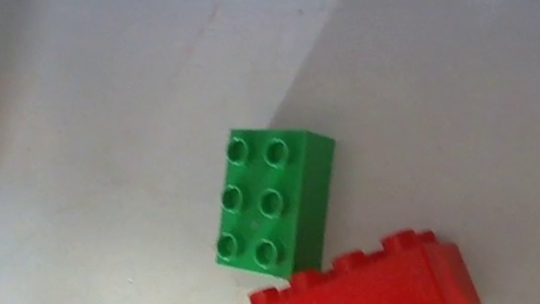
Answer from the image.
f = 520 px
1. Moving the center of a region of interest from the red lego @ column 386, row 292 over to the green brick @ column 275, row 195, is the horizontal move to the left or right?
Left
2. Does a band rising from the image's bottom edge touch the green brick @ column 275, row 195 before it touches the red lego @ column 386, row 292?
No
